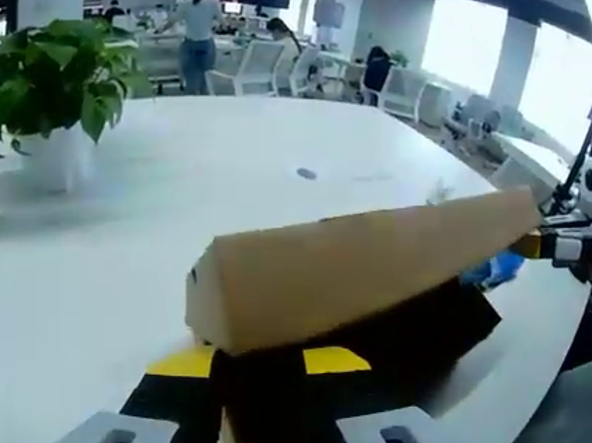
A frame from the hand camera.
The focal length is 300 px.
Of the two, the spot at pixel (107, 166) and the spot at pixel (51, 6), the farther is the spot at pixel (51, 6).
Relative to the camera, the spot at pixel (234, 147) sits at a depth of 647 mm.
Of the two, the spot at pixel (46, 281) and the spot at pixel (351, 401), the farther is the spot at pixel (46, 281).
In the real scene, the spot at pixel (351, 401) and the spot at pixel (107, 166) are separated by 587 mm, point to point.
A straight line from the spot at pixel (46, 281) to the spot at pixel (234, 147) would be 482 mm long.
The picture puts the spot at pixel (423, 182) at a depth of 711 mm.
From where the picture was taken, the spot at pixel (365, 383) is about 78 mm away.
